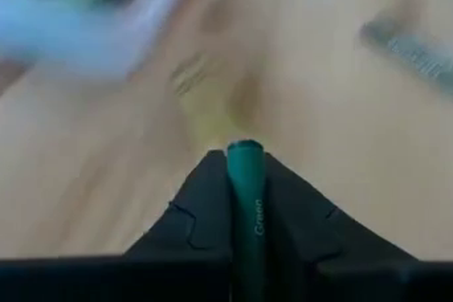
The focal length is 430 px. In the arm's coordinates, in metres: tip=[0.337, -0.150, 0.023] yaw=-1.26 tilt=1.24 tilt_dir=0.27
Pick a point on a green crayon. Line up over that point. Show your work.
Green crayon: pixel (245, 217)
Where the gripper would land: (227, 258)
Offset right in the image: about -0.006 m (measured in the arm's xy plane; from this camera angle, the point appears right of the landing spot)
Offset up in the image: about -0.024 m (measured in the arm's xy plane; from this camera angle, the point appears above the landing spot)
Image right, in the arm's axes = (cos(yaw), sin(yaw)) = (cos(-1.26), sin(-1.26)) = (0.306, -0.952)
Image up, in the arm's axes = (-sin(yaw), cos(yaw)) = (0.952, 0.306)
Move = offset right * image right + offset up * image up = -0.006 * (0.306, -0.952) + (-0.024) * (0.952, 0.306) = (-0.025, -0.002) m
New position = tip + move = (0.337, -0.150) + (-0.025, -0.002) = (0.312, -0.152) m
Length of the move = sqrt((-0.025)^2 + (-0.002)^2) = 0.025 m
Already lined up (within 0.02 m)? 0.025 >= 0.02, so no
